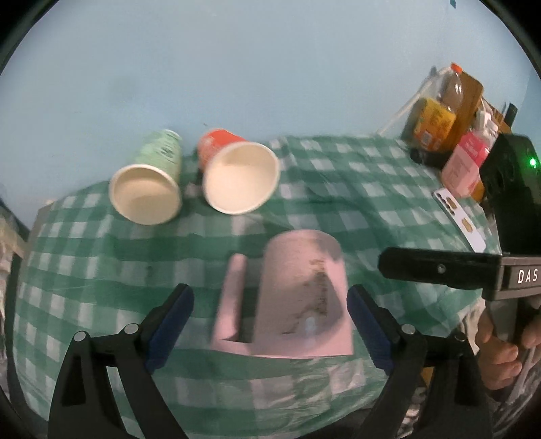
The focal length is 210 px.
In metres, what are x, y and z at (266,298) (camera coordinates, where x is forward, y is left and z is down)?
(0.139, 0.001, 0.049)

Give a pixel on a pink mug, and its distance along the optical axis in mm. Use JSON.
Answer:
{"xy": [298, 297], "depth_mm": 127}

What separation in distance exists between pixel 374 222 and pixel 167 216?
26.7 cm

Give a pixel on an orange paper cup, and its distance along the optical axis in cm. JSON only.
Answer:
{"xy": [236, 172], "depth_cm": 26.3}

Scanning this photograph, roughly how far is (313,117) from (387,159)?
172mm

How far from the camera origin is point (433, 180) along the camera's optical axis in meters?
0.335

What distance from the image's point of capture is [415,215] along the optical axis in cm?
27.1

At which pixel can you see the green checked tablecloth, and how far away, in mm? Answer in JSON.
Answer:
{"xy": [338, 176], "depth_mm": 307}

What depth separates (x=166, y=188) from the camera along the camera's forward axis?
0.749ft

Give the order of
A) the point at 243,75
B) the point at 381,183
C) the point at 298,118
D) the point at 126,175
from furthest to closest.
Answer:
the point at 298,118 → the point at 381,183 → the point at 243,75 → the point at 126,175

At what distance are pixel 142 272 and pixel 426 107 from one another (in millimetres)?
629

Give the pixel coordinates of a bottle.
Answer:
(453, 98)

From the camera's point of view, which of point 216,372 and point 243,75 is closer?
point 216,372

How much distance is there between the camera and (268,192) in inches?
9.86

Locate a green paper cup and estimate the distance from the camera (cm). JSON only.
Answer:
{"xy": [148, 186], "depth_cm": 23.0}

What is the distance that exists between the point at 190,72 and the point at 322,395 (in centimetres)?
40.8

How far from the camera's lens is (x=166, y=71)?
0.198 metres

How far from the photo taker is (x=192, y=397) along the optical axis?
12.8cm

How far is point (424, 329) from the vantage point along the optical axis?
0.167 metres

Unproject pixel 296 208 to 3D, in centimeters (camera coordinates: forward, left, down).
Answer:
(26.2, -3.5, -2.5)

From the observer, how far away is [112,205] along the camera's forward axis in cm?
23.9

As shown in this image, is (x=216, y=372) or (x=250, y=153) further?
(x=250, y=153)
